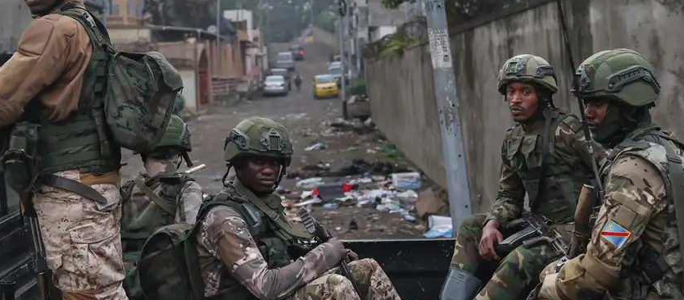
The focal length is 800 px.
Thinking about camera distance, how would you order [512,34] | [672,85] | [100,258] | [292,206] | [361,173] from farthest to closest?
[361,173]
[292,206]
[512,34]
[672,85]
[100,258]

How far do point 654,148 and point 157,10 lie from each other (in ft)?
166

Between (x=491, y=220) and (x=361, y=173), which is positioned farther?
(x=361, y=173)

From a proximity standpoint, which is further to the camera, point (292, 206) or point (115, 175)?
point (292, 206)

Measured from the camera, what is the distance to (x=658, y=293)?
244 cm

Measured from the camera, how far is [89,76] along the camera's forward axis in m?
2.88

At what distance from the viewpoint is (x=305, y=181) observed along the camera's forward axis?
1217 centimetres

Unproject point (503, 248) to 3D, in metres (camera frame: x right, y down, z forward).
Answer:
(0.73, 0.44, 3.60)

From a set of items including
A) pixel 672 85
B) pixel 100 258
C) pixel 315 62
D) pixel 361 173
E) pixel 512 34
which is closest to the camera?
pixel 100 258

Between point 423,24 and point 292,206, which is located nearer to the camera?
point 292,206

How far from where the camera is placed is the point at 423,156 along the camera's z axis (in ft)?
42.5

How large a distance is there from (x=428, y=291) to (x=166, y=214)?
1.38 m

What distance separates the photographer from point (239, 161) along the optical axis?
3.08m

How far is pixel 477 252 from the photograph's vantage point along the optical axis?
368cm

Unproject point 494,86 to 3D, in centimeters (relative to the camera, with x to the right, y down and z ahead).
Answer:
(151, -63, 793)

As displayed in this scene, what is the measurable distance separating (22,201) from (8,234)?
0.80 ft

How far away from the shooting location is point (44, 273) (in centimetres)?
288

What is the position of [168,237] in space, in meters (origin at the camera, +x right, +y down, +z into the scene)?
(-0.70, 0.35, 3.22)

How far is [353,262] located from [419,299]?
0.66m

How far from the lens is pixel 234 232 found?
9.31 ft

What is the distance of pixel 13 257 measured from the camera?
9.83 ft

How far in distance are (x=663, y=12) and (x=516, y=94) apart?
69.9 inches

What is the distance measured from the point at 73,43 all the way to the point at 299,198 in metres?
8.15
